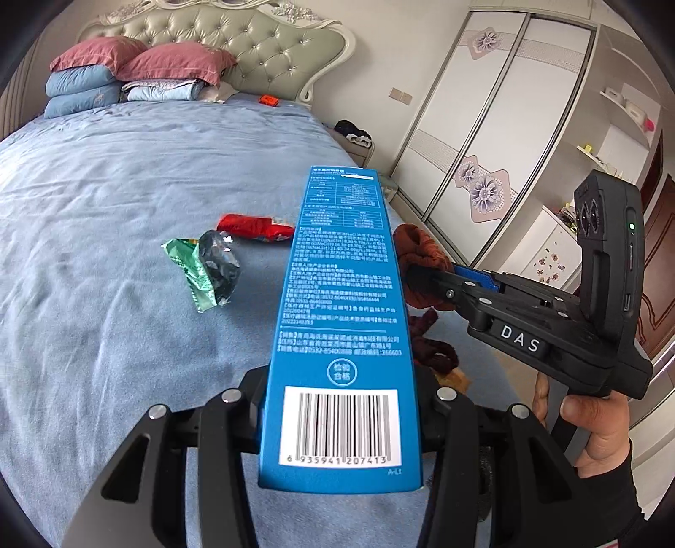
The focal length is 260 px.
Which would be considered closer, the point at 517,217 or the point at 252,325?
the point at 252,325

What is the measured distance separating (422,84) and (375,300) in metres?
2.27

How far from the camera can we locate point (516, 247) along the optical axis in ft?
4.17

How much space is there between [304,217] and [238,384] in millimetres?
127

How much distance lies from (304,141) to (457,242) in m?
1.17

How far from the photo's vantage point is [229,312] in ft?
0.68

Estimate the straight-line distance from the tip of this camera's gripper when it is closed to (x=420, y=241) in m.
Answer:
0.09

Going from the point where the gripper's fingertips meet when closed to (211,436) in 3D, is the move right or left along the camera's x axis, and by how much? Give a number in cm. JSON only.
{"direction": "left", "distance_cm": 3.4}

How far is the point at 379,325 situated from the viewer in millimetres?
85

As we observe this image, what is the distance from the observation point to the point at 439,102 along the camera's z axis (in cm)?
153.8

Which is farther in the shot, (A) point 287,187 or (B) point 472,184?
(B) point 472,184

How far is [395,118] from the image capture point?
176.7cm

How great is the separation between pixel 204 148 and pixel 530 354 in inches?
23.99

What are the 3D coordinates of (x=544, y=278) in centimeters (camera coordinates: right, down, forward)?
(119.5, -2.6, 116.4)

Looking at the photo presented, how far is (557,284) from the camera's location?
1.13m

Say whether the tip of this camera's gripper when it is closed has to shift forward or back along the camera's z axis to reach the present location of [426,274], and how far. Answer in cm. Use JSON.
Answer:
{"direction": "forward", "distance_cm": 3.2}

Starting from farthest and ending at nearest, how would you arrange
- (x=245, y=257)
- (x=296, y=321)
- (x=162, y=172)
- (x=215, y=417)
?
1. (x=162, y=172)
2. (x=245, y=257)
3. (x=296, y=321)
4. (x=215, y=417)

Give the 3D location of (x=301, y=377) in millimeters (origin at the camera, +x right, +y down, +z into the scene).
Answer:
(-11, 27, 71)

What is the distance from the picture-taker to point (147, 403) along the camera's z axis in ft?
0.41

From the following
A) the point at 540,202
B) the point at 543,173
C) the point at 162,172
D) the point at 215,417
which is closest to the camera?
the point at 215,417

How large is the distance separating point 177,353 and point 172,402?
0.04 meters

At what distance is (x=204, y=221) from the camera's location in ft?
0.93

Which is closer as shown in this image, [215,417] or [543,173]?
[215,417]

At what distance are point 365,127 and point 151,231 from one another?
1987 millimetres

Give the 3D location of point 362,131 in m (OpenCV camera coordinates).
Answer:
(0.159, -1.043, 1.576)

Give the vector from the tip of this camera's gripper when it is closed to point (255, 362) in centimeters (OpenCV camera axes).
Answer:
(-6.3, 2.6, 5.4)

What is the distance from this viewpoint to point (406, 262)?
169 millimetres
